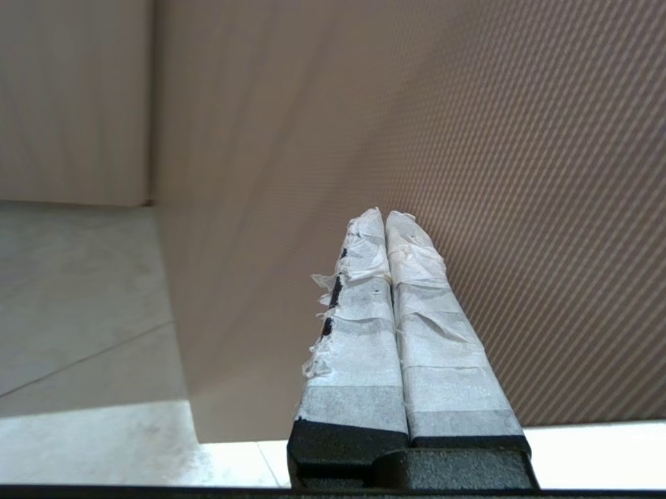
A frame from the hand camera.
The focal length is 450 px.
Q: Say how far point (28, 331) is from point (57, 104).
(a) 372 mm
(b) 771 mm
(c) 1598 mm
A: (a) 372 mm
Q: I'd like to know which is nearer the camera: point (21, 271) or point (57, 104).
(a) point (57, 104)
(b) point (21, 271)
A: (a) point (57, 104)
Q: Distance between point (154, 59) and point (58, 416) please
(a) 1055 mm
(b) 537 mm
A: (b) 537 mm
